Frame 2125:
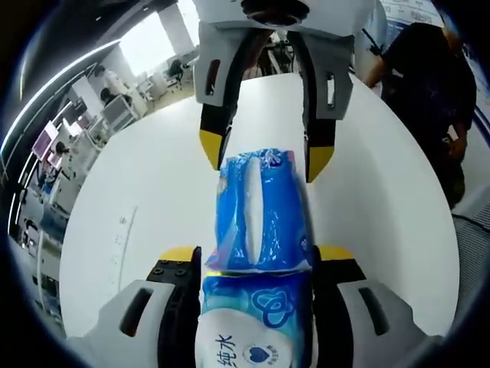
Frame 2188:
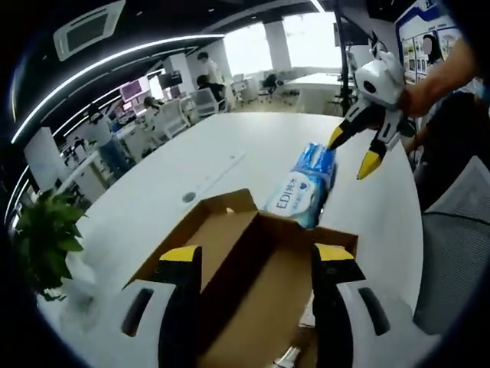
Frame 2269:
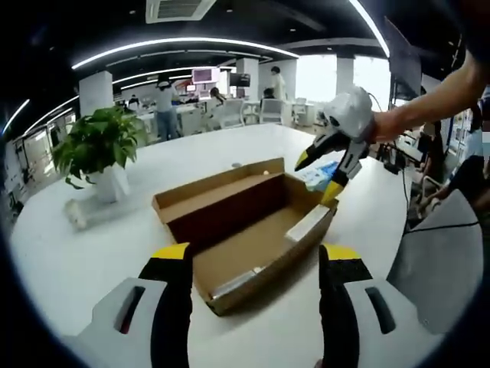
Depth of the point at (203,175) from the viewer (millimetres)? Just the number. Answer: 556
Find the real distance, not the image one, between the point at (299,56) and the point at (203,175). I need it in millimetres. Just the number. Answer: 6365
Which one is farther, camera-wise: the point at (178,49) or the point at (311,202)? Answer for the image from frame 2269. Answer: point at (178,49)
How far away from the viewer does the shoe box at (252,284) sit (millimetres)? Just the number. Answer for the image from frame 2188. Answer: 228
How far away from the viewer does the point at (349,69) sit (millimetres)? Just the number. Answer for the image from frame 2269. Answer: 3576
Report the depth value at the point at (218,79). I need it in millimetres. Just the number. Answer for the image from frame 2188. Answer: 2986
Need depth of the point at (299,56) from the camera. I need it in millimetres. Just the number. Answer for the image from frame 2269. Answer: 4616
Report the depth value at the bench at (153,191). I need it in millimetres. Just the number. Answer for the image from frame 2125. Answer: 270
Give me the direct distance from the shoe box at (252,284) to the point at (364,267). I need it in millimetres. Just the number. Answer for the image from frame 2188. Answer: 194
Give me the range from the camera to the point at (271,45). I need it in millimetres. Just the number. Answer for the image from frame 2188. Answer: 3709
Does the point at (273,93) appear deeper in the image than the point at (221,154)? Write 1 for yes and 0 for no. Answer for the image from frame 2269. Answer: 1
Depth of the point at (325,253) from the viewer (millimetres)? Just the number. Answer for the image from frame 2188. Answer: 86
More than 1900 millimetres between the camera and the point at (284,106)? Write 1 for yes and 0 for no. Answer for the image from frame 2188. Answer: 1
